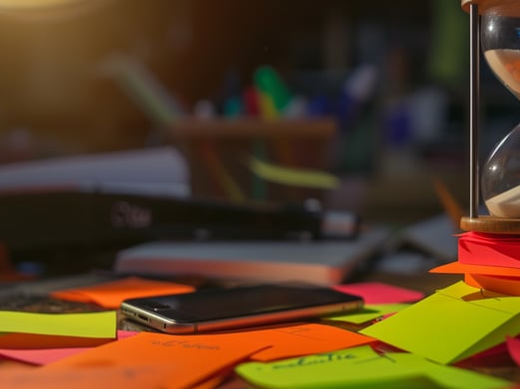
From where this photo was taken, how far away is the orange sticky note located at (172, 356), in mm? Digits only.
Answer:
409
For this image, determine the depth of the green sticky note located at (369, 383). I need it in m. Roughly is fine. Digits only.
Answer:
0.37
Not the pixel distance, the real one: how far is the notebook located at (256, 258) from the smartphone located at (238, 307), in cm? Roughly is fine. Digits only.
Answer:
15
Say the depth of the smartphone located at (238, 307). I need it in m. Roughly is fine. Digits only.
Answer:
0.48
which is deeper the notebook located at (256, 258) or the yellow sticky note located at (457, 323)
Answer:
notebook
